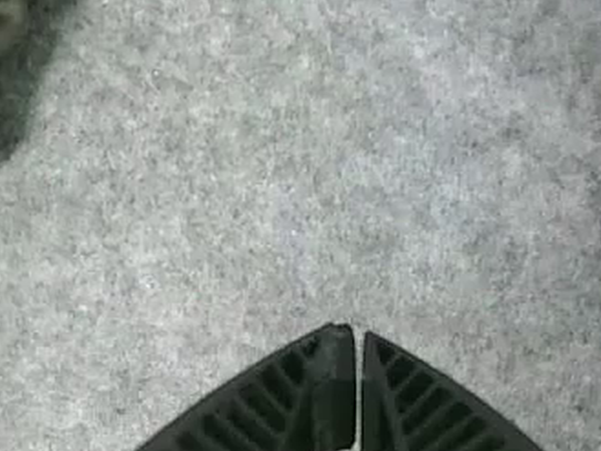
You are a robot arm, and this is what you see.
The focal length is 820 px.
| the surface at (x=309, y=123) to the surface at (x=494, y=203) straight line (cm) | 5 |
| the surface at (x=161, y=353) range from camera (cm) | 24 |
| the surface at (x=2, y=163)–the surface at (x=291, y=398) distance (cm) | 14 |
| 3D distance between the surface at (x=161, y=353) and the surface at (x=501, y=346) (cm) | 10 |
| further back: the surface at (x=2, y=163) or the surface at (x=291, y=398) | surface at (x=2, y=163) |
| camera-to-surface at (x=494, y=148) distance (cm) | 22 |
